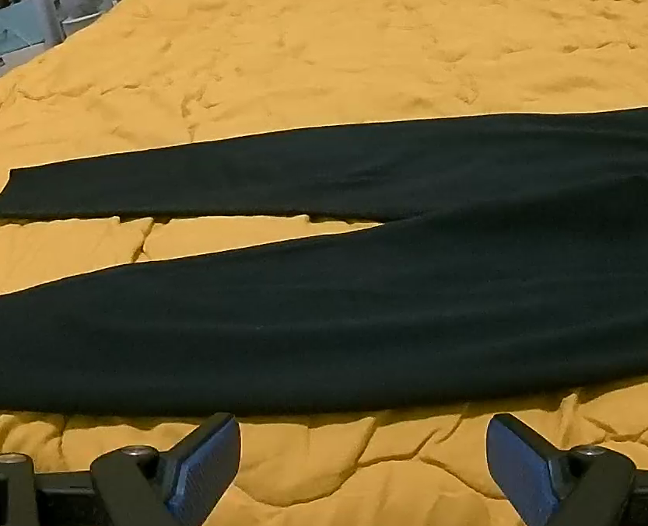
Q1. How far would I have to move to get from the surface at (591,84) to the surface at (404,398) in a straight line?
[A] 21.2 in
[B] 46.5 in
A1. A

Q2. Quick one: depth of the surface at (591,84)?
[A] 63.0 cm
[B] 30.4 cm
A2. A

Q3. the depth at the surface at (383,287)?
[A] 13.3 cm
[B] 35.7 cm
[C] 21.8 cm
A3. B

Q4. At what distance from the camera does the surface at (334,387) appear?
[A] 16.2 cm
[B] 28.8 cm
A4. B

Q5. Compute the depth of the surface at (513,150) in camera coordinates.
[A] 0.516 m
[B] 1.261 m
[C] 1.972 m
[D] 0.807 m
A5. A

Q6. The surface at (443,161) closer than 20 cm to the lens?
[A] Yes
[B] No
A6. B

